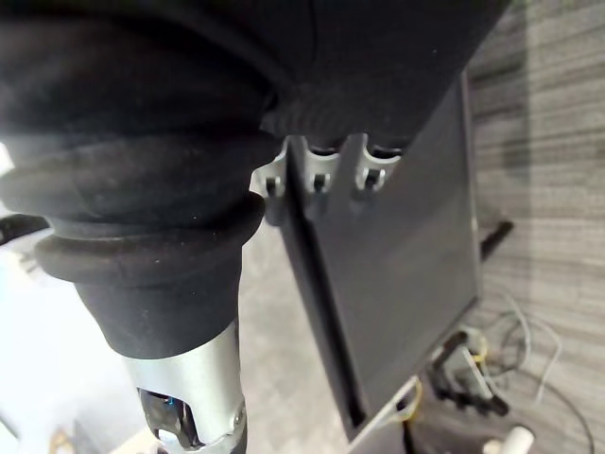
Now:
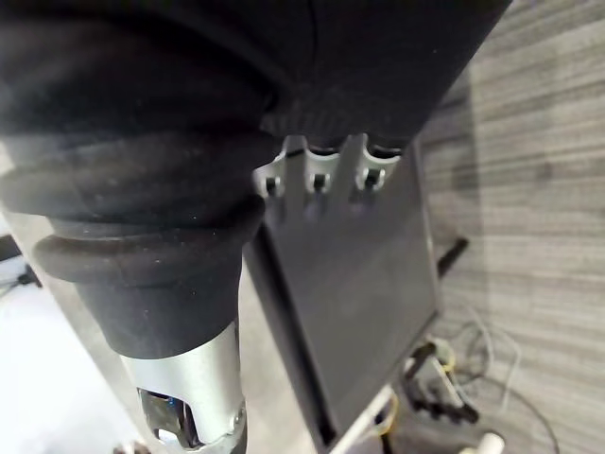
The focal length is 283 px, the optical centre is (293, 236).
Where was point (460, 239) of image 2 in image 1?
[504, 222]
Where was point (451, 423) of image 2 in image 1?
[478, 414]
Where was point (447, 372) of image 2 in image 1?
[477, 362]
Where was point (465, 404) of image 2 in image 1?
[495, 396]
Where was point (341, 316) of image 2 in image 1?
[377, 295]
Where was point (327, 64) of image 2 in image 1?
on the gripper
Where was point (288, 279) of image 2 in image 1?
[324, 252]
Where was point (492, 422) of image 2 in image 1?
[522, 416]
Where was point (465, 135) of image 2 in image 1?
[518, 106]
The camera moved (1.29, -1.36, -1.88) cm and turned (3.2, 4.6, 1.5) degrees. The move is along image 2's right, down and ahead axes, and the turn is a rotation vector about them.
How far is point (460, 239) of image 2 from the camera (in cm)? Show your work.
Match in image 1: (504, 222)
Lens distortion: small
Corrected for the turn = (504, 222) rotated by (-3.2, -4.6, -1.5) degrees = (470, 233)
Parallax in x = 470 - 460 = 10 px
Pixels from centre = 470 - 293 = 177 px
Depth = (focal length * move right - pixels from centre * move ahead) / parallax = (283 * 1.29 - 177 * (-1.88)) / 10 = (365.07 - (-332.76)) / 10 = 697.83 / 10 = 69.8 cm
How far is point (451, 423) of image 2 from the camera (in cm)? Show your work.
Match in image 1: (478, 414)
Lens distortion: small
Corrected for the turn = (478, 414) rotated by (-3.2, -4.6, -1.5) degrees = (458, 423)
Parallax in x = 458 - 451 = 7 px, too small to triangulate
Depth: about 100.0 cm
